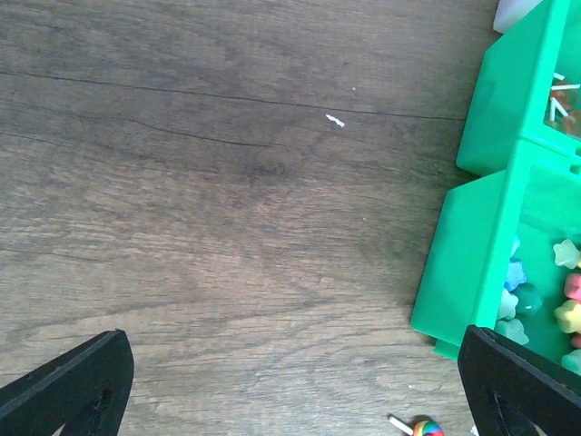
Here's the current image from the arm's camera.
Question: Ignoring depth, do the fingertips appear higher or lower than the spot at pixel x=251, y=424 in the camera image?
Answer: higher

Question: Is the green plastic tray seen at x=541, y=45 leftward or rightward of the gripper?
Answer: right

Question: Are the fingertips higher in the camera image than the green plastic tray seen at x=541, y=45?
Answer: no

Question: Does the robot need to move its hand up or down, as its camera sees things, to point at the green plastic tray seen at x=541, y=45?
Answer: up

